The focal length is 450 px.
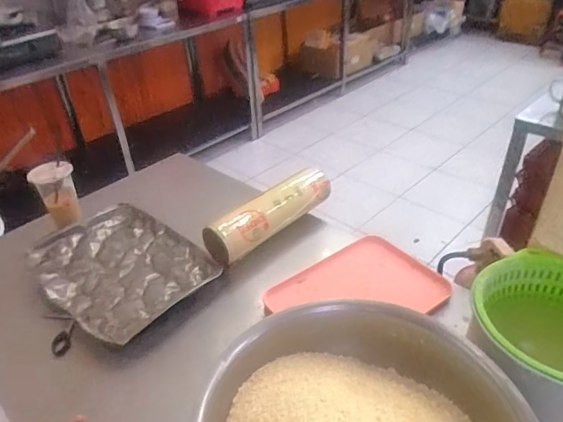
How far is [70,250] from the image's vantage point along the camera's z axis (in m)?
0.98

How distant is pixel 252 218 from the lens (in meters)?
0.94

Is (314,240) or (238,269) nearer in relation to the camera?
(238,269)

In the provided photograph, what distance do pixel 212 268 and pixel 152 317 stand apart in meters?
0.15

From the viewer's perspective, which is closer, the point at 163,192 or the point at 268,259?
the point at 268,259

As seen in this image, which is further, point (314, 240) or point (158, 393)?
point (314, 240)

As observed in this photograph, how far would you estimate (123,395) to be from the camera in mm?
701

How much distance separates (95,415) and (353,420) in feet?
1.31

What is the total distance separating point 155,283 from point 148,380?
22.2cm

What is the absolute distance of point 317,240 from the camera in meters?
1.01

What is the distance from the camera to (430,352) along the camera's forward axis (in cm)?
63.5

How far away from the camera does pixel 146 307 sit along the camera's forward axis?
0.84 meters

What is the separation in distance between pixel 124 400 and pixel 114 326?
0.15 metres

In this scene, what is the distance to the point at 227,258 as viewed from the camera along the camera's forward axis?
0.90 metres

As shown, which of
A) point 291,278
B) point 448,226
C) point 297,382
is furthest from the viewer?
point 448,226

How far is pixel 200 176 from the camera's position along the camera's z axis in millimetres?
1413

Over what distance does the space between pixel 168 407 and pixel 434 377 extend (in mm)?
397

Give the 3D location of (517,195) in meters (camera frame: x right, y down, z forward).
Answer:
(0.845, -0.055, 1.638)

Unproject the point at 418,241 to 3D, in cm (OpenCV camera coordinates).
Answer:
(71.6, 16.1, 236.0)

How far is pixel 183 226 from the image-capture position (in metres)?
1.43

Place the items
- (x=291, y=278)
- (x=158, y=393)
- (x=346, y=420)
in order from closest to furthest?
(x=346, y=420)
(x=158, y=393)
(x=291, y=278)

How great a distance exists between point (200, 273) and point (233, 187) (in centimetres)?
57.0

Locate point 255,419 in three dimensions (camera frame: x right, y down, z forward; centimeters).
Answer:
(-3.4, 27.1, 57.6)
